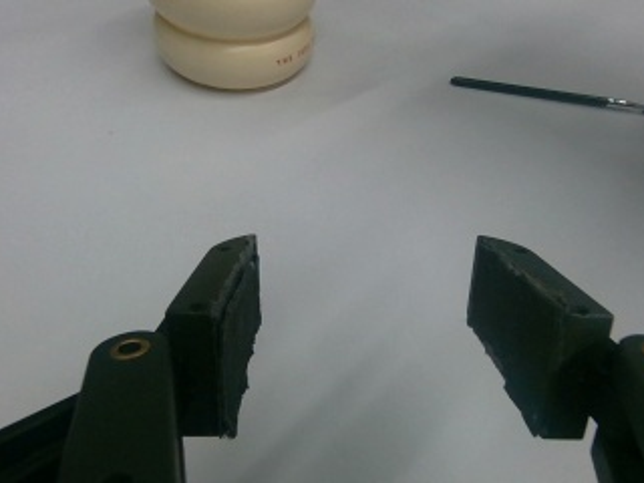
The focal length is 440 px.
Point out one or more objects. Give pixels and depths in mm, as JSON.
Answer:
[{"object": "thin dark paintbrush", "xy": [568, 95], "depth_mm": 309}]

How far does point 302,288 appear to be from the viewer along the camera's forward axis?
0.193 metres

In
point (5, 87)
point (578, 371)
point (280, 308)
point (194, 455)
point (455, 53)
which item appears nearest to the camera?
point (578, 371)

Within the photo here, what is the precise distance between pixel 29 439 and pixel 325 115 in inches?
9.38

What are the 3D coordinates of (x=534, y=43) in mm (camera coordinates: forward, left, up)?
(361, -178, 166)

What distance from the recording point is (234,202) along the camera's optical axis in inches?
8.66

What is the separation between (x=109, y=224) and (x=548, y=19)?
409 mm

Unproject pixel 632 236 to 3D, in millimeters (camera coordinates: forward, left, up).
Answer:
(234, -170, 3)

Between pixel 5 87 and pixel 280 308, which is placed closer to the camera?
pixel 280 308

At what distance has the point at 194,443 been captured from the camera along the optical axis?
5.89 inches

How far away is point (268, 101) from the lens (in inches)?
10.78

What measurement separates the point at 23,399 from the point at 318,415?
0.104m

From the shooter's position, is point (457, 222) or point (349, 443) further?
point (457, 222)

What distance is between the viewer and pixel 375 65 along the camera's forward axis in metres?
0.313

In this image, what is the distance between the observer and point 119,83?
269 millimetres

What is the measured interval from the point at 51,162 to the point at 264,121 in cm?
11.5

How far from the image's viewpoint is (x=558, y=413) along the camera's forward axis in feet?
0.240

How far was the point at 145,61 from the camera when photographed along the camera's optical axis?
287 mm
